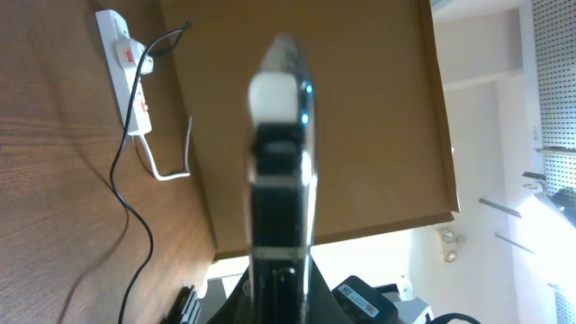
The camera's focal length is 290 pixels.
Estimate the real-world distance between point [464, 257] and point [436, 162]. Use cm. 200
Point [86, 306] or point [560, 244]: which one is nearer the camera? point [86, 306]
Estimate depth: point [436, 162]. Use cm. 92
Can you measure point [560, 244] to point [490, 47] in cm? 144
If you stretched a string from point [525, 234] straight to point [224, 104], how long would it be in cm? 256
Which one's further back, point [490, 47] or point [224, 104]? point [490, 47]
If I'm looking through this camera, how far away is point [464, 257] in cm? 244
